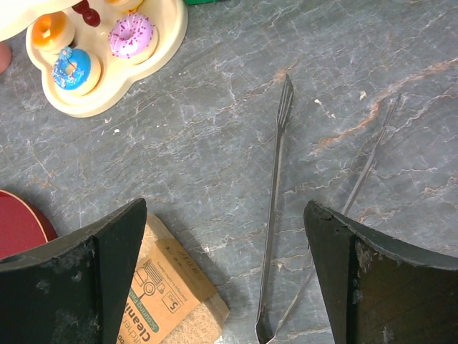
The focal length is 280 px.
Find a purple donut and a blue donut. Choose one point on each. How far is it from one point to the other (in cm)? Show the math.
Purple donut: at (131, 35), depth ≈ 37.4 cm
Blue donut: at (76, 57), depth ≈ 39.0 cm
Offset in the image plane ≈ 8.5 cm
Depth offset = 39.0 − 37.4 = 1.6 cm
Total distance = √(offset in the image plane² + depth offset²) = √(8.5² + 1.6²) = 8.6 cm
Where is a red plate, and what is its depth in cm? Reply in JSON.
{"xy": [26, 228], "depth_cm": 39.5}
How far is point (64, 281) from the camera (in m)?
0.076
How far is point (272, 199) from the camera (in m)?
0.311
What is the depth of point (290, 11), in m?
0.352
